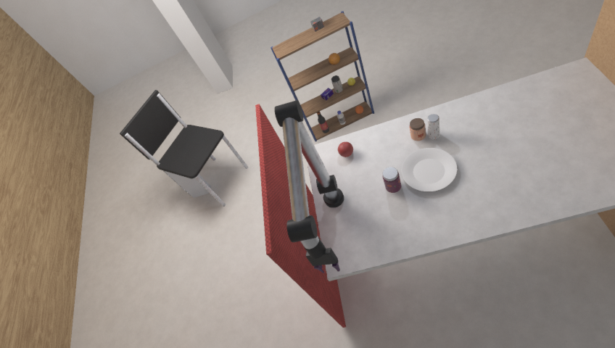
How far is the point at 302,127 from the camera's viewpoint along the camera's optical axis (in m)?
1.30

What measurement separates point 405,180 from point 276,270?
4.045ft

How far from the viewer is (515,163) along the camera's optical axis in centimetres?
158.6

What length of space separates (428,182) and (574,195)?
0.55 meters

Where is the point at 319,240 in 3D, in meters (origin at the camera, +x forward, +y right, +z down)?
(1.222, 0.040, 0.221)

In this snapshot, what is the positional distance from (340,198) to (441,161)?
497mm

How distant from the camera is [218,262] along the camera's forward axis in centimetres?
269.6

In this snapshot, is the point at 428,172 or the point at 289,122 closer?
the point at 289,122

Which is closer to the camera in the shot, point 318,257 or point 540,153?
point 318,257

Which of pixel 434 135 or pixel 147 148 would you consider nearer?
pixel 434 135

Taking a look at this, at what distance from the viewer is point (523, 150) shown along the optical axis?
5.277 ft

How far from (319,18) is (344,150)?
1.06m

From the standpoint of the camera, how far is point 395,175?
1603mm

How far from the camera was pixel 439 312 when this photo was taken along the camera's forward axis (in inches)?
80.80

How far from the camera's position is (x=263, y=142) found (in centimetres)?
160.9

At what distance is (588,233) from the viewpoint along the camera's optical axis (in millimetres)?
2041

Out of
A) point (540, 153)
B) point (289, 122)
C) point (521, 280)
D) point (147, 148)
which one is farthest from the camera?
point (147, 148)

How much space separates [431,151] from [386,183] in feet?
0.95

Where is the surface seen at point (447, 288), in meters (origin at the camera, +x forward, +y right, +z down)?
(2.111, 0.808, 0.658)

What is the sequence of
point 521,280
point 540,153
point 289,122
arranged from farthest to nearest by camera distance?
point 521,280 → point 540,153 → point 289,122

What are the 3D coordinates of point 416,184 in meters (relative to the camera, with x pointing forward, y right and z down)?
(1.664, 0.496, 0.048)

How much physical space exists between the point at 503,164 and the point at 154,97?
2.30 meters

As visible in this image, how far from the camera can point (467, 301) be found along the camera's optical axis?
204.2 centimetres
